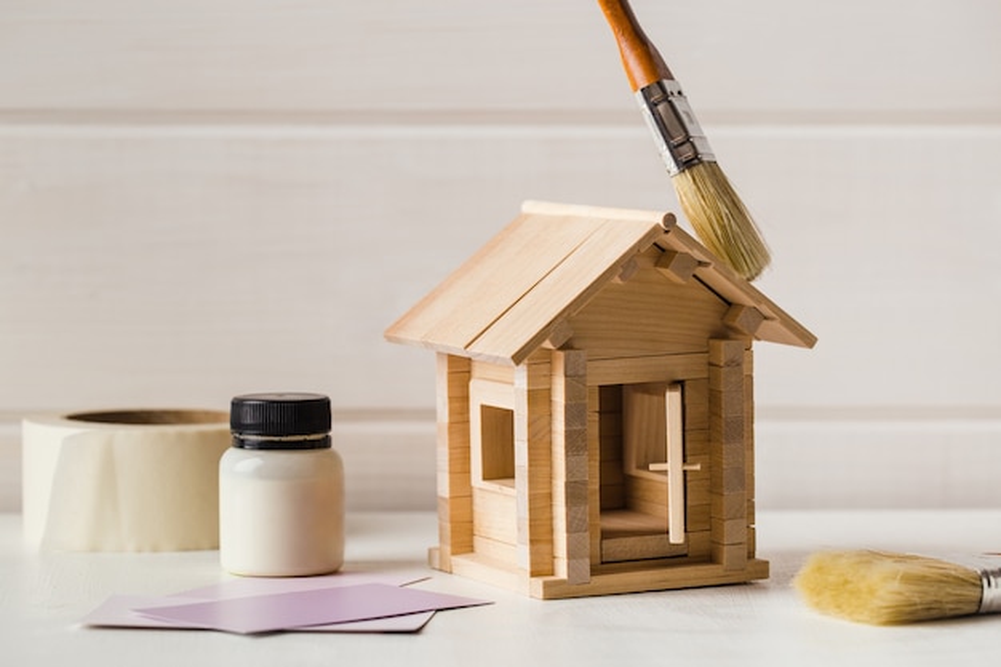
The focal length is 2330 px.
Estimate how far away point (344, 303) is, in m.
1.054
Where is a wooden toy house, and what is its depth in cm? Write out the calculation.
Location: (597, 407)
Opposite edges: (578, 208), (613, 592)
Span in pixels = sqrt((613 - 578)^2 + (592 - 208)^2) = 386 px
Actual span ≈ 13.9 cm
Depth = focal length * actual span / span in pixels = 2330 * 13.9 / 386 = 83.9 cm
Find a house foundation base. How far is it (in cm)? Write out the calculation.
Location: (602, 578)
Opposite edges: (432, 565), (765, 578)
Span in pixels = sqrt((765 - 432)^2 + (578 - 565)^2) = 333 px
Actual span ≈ 11.9 cm
Depth = focal length * actual span / span in pixels = 2330 * 11.9 / 333 = 83.3 cm
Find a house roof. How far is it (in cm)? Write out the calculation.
Location: (562, 282)
Opposite edges: (386, 333), (747, 282)
Span in pixels = sqrt((747 - 386)^2 + (333 - 282)^2) = 365 px
Actual span ≈ 13.1 cm
Depth = focal length * actual span / span in pixels = 2330 * 13.1 / 365 = 83.6 cm
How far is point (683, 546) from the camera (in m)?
0.848
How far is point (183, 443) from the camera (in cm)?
90.6
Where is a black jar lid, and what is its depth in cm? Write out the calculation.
Location: (280, 421)
Opposite edges: (229, 421), (330, 421)
Span in pixels = 330 - 229 = 101 px
Actual span ≈ 3.7 cm
Depth = focal length * actual span / span in pixels = 2330 * 3.7 / 101 = 85.4 cm
